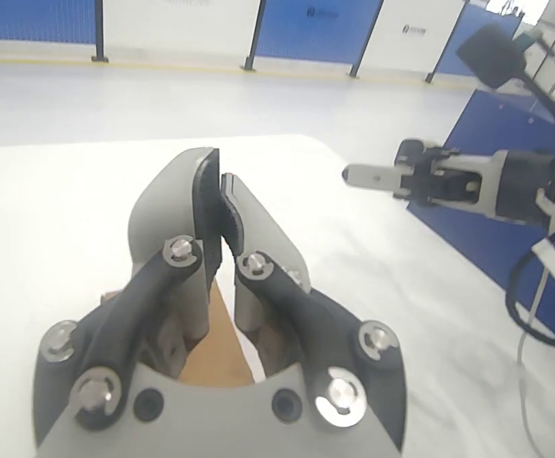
Which would the camera see as farther away: the surface at (365, 77) or the surface at (39, 56)?
A. the surface at (39, 56)
B. the surface at (365, 77)
B.
What's the as-the-crow-flies distance from the surface at (365, 77) to the surface at (39, 56)?
A. 19214 mm
B. 6309 mm
C. 3615 mm
D. 11010 mm
C.
Could you check which is nearer to the camera, the surface at (34, 245) or the surface at (216, 403)?
A. the surface at (216, 403)
B. the surface at (34, 245)
A.
Give me the direct distance from the surface at (216, 403) to the surface at (157, 141).
A. 268 mm
B. 543 mm
C. 1099 mm
B.
How far back is the surface at (172, 24) relative to the surface at (157, 141), as seen by the camera?
A. 968 mm
B. 4286 mm
C. 460 mm
D. 2036 mm
D.
How far off is the surface at (452, 280) from whoever took this picture?
A. 113 mm
B. 465 mm
C. 229 mm
D. 945 mm
B.
